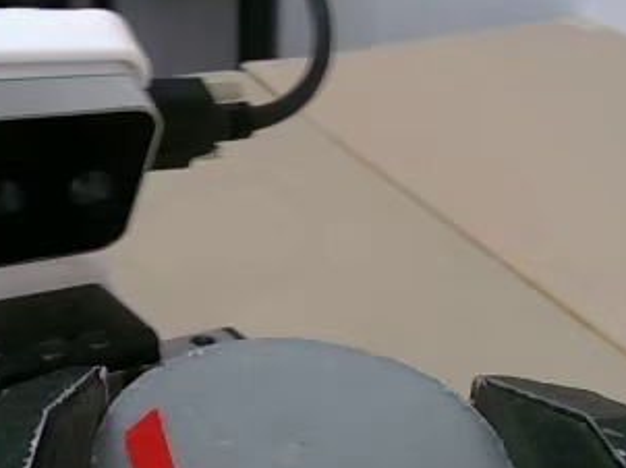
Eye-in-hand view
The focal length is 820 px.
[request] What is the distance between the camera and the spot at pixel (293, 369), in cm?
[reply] 10 centimetres
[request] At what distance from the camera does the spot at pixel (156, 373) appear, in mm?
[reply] 98 millimetres
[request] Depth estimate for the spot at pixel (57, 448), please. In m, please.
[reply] 0.07 metres
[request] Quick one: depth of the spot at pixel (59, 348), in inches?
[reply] 6 inches
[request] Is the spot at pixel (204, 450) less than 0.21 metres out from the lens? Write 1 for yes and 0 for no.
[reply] 1
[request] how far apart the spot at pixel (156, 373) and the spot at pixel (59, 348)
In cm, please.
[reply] 7 centimetres
